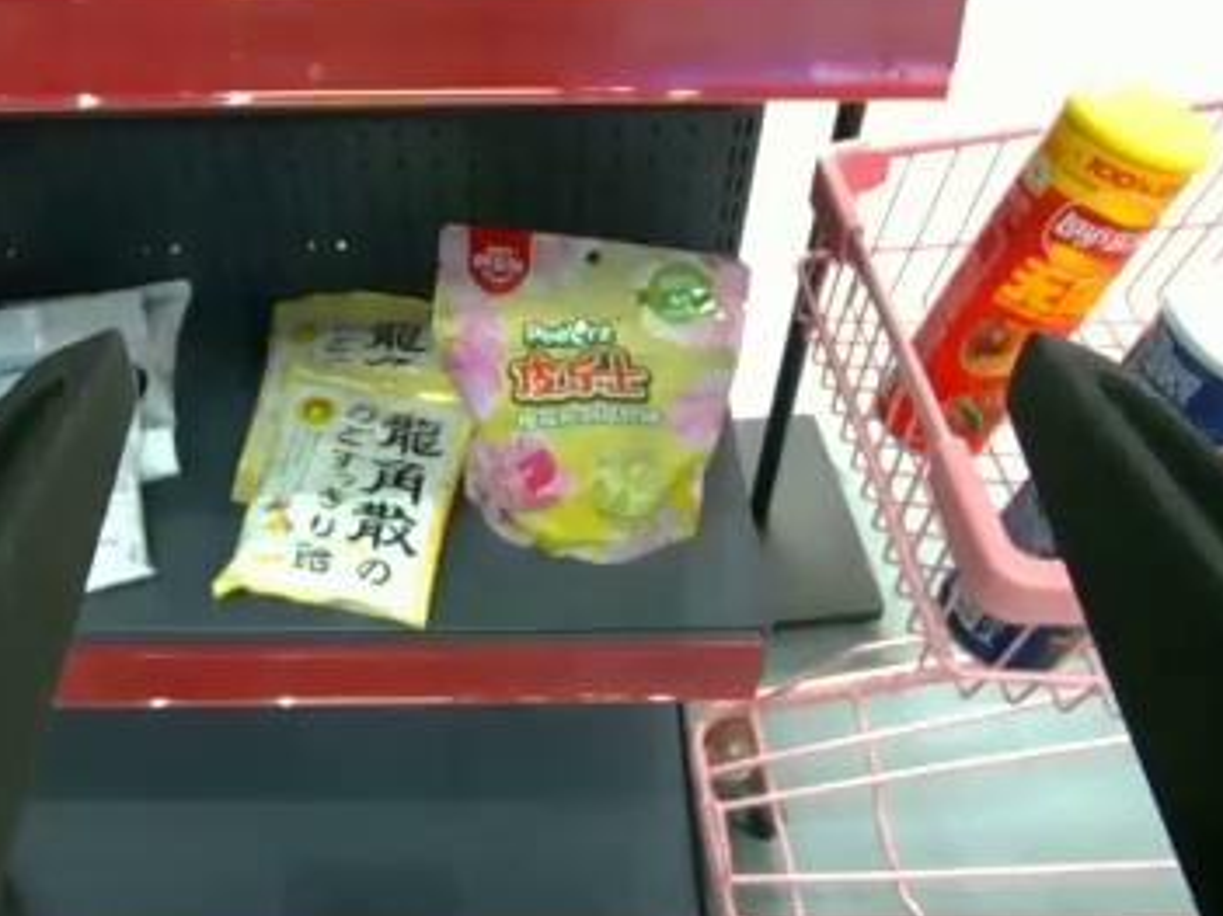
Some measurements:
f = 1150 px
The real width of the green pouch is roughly 6 inches.
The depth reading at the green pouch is 25 inches.
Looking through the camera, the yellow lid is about 20 inches away.
